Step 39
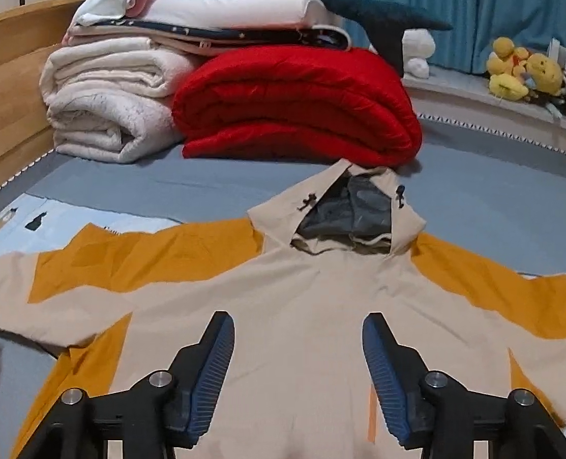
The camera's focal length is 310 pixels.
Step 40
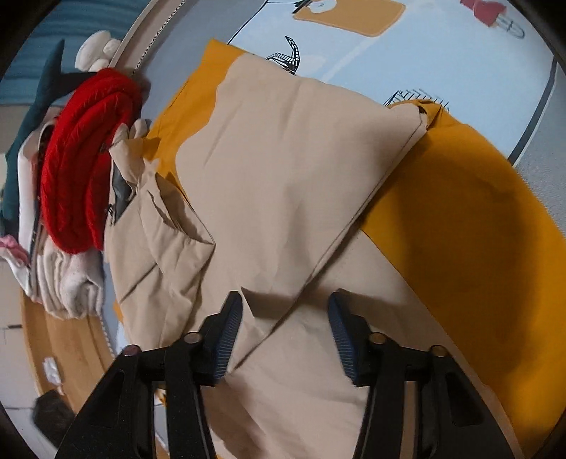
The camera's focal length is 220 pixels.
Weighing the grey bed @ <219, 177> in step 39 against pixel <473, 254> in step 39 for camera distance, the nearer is pixel <473, 254> in step 39.
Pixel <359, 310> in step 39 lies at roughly 0.362 m from the camera.
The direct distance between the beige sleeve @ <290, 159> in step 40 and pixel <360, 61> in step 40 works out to 0.096 m.
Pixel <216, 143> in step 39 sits 0.701 m from the camera.
